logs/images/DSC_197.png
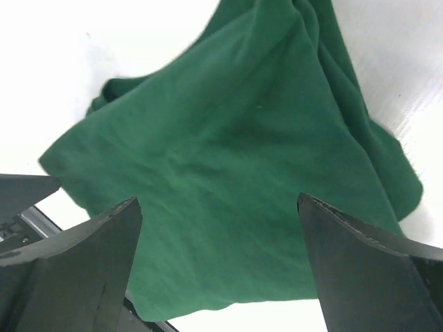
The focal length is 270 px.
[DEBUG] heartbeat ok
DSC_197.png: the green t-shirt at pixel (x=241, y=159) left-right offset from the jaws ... 1.5cm right
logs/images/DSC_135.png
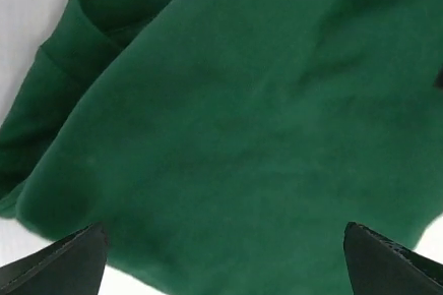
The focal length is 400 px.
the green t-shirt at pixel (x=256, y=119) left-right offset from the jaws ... 1.5cm right
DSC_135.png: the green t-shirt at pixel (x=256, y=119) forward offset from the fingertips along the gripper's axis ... 6.7cm
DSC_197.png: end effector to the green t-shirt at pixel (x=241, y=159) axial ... 4.6cm
